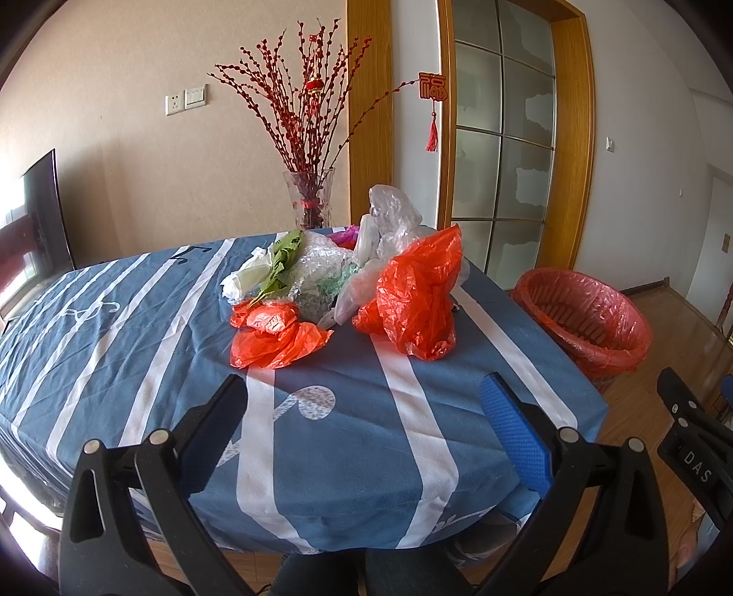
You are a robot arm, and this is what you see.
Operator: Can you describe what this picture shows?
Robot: A two-jawed gripper faces a pile of crumpled plastic bags and some green leaves, with a vase of red-berried branches behind them and a lined bin to the right.
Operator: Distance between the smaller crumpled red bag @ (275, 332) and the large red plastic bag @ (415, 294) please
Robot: 0.147 m
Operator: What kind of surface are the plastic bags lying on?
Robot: They are on a table covered with a blue cloth with white stripes.
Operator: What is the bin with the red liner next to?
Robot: It is on the floor next to the table.
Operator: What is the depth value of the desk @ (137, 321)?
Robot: 0.320 m
